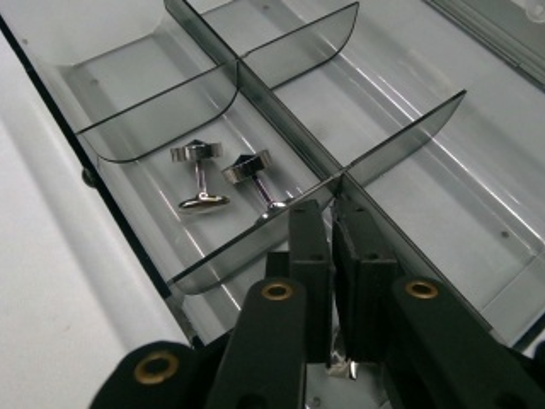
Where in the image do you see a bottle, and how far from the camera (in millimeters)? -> No bottle visible.
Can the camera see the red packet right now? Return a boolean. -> False
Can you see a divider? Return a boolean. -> True
